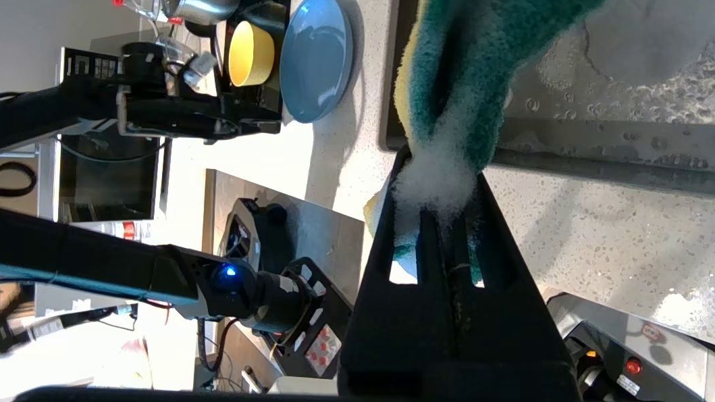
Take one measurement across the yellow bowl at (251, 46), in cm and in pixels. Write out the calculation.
Physical size ≈ 10.8 cm
Endpoints: (251, 24), (251, 84)
Size in the image = 84 - 24 = 60 px
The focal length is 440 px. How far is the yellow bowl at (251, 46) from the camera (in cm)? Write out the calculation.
Distance from the camera = focal length · physical size / size in the image = 440 · 10.8 / 60 = 79.2 cm
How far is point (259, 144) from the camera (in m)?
0.88
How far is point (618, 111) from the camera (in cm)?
55.6
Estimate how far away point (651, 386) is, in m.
0.87
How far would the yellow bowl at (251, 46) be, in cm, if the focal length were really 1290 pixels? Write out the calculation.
Distance from the camera = focal length · physical size / size in the image = 1290 · 10.8 / 60 = 232.2 cm
